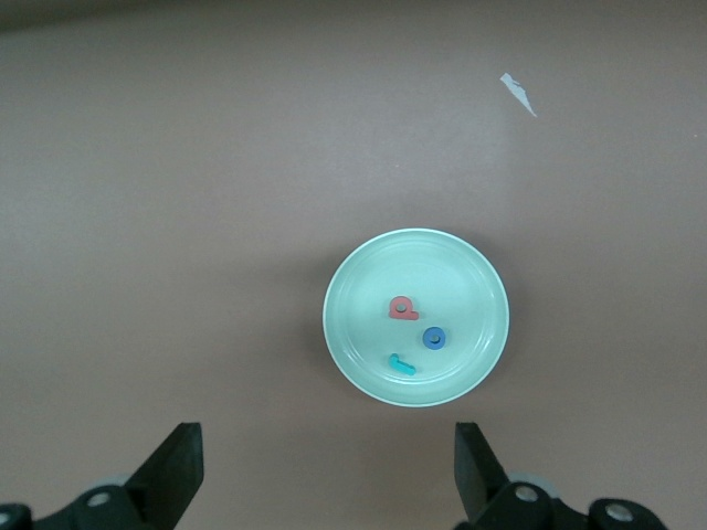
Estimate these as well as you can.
### Could you figure out which of the spot at (38, 469) and the pinkish-red letter at (403, 308) is farther away?
The spot at (38, 469).

### What distance separates the spot at (681, 442) from the camera?
Approximately 48.3 centimeters.

### For this image, determine the depth of the spot at (71, 31).
Approximately 46.2 centimeters.

### How far is the spot at (170, 295) from me, looking through this camera?
Approximately 50.0 centimeters.

### Tell me how far into the scene the spot at (677, 278) sits, measured from the camera.
Approximately 45.6 centimeters.

### Give me the range from the camera to the spot at (540, 260).
Approximately 46.3 centimeters.

### What's the depth of the spot at (309, 307) in this frame?
Approximately 49.1 centimeters.

### Measure the spot at (71, 31) to the pinkish-red letter at (403, 308), straight line.
Approximately 47.2 centimeters.

